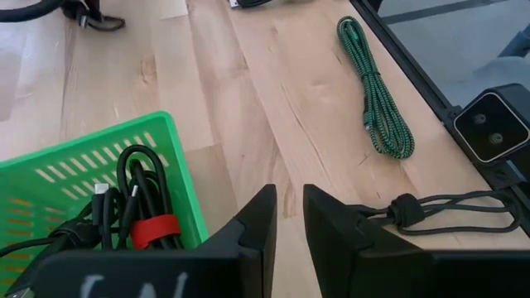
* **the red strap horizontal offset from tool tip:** 0.082 meters to the left
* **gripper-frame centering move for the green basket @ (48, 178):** 0.154 meters to the left / 0.021 meters down
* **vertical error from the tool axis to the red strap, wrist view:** 0.045 meters down
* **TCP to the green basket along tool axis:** 0.060 meters
